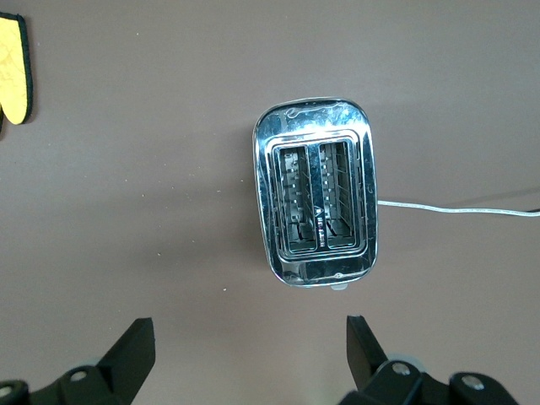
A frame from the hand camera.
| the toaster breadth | 15 centimetres. |
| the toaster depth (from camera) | 42 centimetres. |
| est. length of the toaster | 24 centimetres. |
